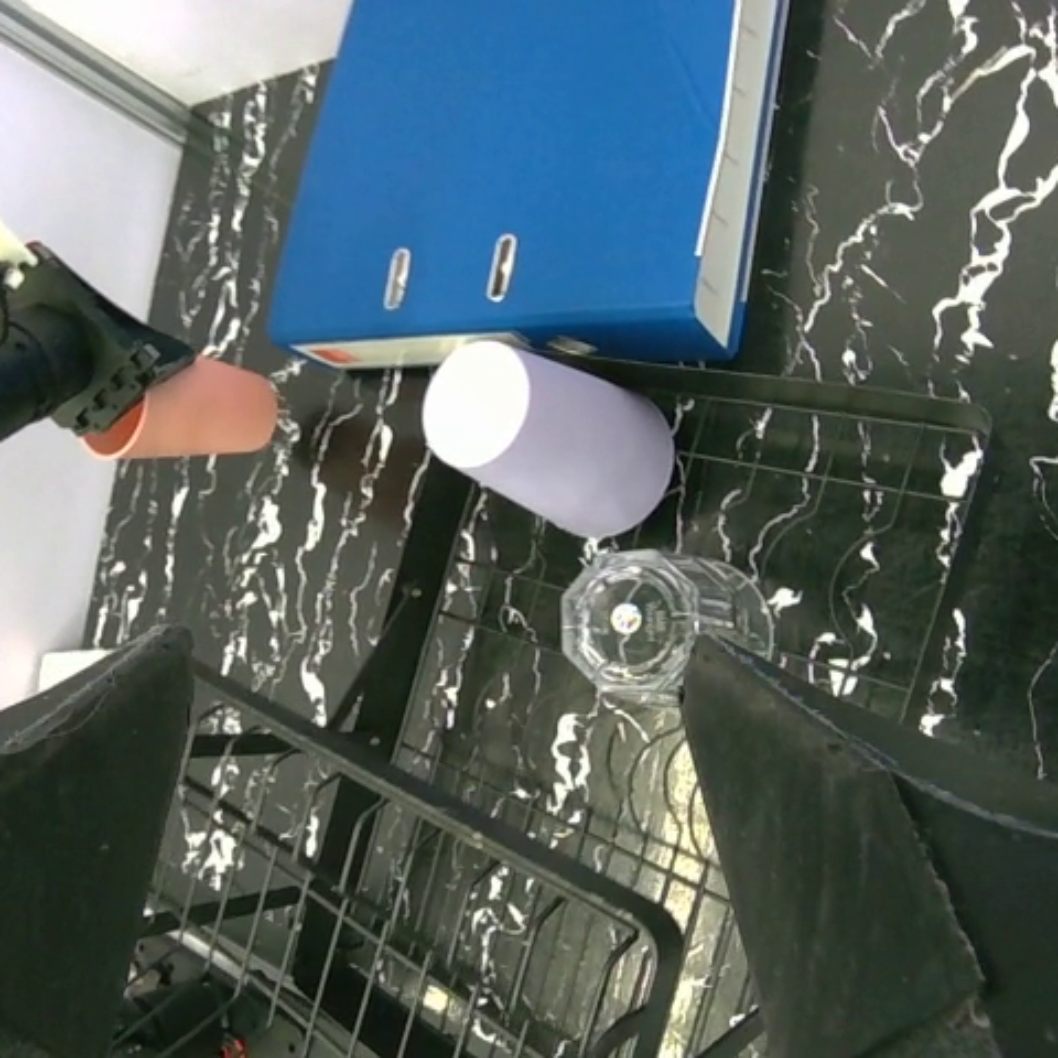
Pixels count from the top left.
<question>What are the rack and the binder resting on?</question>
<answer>A dark, marble-look surface</answer>
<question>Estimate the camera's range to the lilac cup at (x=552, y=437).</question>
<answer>39.5 centimetres</answer>
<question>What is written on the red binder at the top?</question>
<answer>The binder at the top is blue, not red.</answer>
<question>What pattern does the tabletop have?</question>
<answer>White marble-like veins on black</answer>
